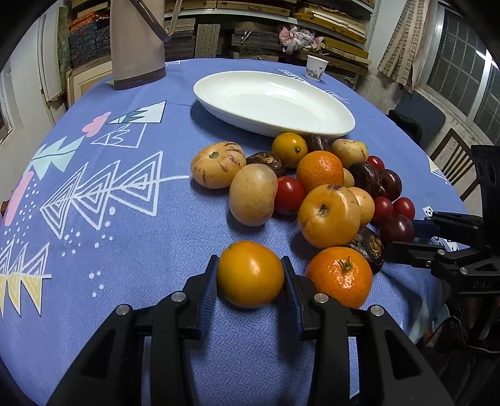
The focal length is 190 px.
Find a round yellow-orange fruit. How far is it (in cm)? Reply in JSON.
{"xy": [250, 274], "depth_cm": 9.2}
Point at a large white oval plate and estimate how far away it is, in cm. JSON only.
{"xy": [264, 103], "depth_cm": 28.5}
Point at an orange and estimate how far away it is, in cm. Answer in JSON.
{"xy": [339, 272], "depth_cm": 9.4}
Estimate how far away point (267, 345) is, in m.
0.095
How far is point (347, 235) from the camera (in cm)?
10.9
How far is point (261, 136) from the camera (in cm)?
22.6
